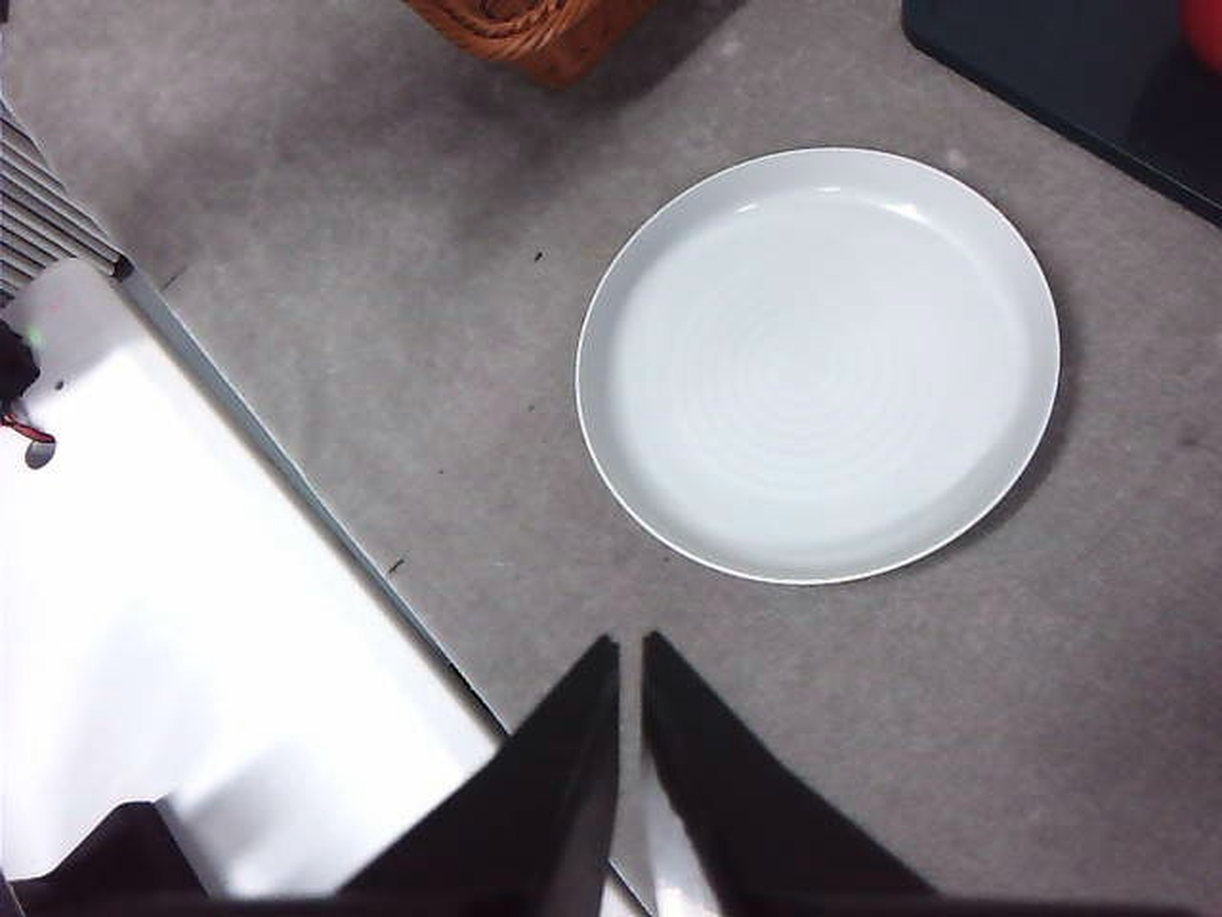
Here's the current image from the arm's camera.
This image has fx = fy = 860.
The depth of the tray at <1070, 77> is 35.8 centimeters.
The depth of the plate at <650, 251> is 37.9 centimeters.
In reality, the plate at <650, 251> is 18.6 centimeters wide.
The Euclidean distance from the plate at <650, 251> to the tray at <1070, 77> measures 18.7 centimeters.
